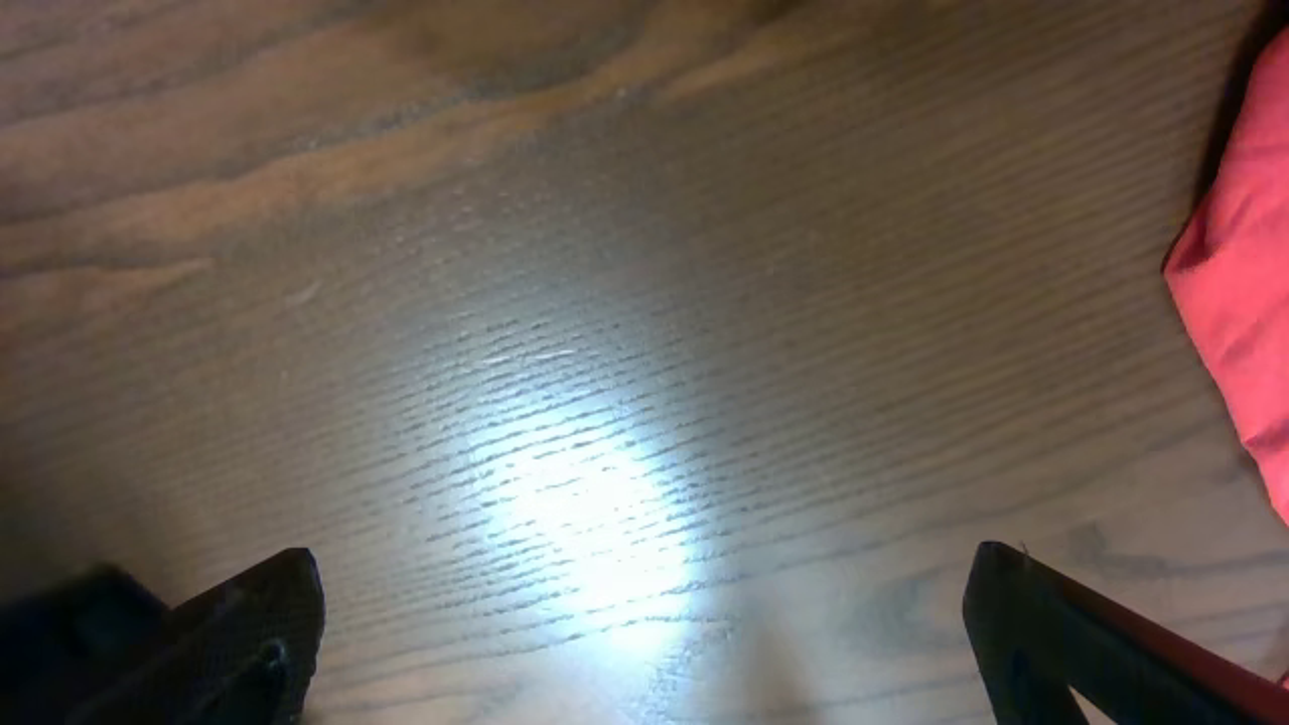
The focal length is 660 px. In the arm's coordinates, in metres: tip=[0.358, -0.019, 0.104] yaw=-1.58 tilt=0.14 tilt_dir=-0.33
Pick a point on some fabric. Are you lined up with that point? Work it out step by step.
Fabric: pixel (1229, 260)
Spot straight below the gripper: (624, 361)
Gap right in the picture ≈ 0.181 m
Gap up in the picture ≈ 0.034 m
Picture right, in the arm's axes = (cos(yaw), sin(yaw)) = (cos(-1.58), sin(-1.58)) = (-0.009, -1.000)
Picture up, in the arm's axes = (-sin(yaw), cos(yaw)) = (1.000, -0.009)
Move = gap right * picture right + gap up * picture up = 0.181 * (-0.009, -1.000) + 0.034 * (1.000, -0.009) = (0.032, -0.181) m
New position = tip + move = (0.358, -0.019) + (0.032, -0.181) = (0.390, -0.200) m
Length of the move = sqrt(0.032^2 + (-0.181)^2) = 0.184 m
Lined up (within 0.02 m)? 0.184 >= 0.02, so no
